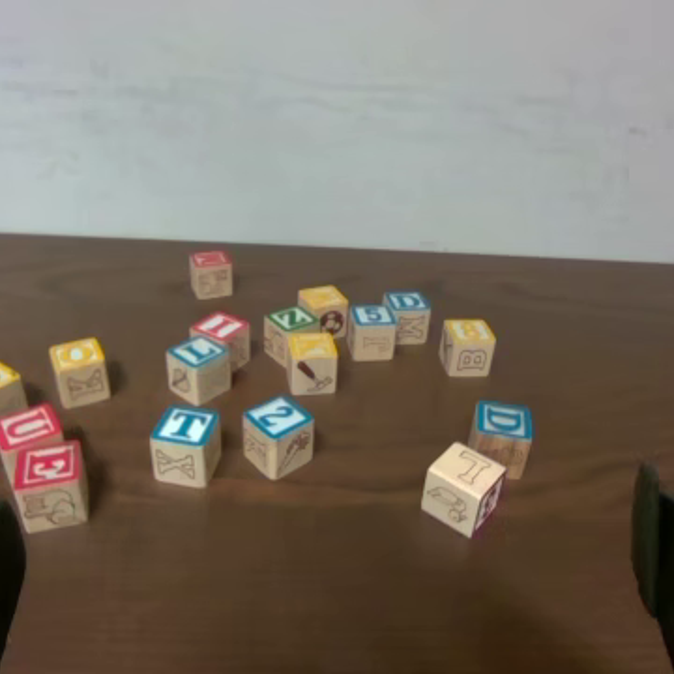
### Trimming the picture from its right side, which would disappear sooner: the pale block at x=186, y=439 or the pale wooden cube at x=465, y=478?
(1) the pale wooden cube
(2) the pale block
1

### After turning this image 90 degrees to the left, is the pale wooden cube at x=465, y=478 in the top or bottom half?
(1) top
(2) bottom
1

